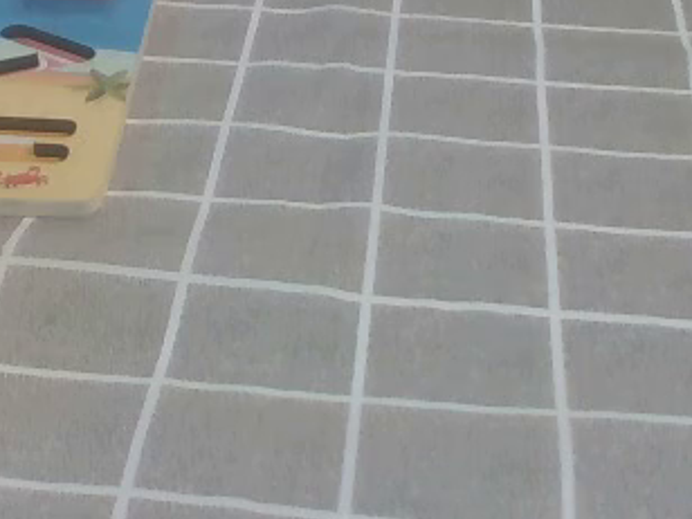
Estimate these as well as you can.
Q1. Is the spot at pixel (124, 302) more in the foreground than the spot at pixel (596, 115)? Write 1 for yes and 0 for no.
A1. 1

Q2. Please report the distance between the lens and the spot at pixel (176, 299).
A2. 34.4 centimetres or so.

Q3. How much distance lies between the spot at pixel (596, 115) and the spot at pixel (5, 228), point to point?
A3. They're about 18.0 centimetres apart.

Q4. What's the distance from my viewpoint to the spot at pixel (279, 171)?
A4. The spot at pixel (279, 171) sits about 39.2 centimetres away.

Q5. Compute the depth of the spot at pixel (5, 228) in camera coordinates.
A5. 36.6 centimetres, roughly.

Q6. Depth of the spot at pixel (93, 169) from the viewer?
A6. 38.2 centimetres from the camera.

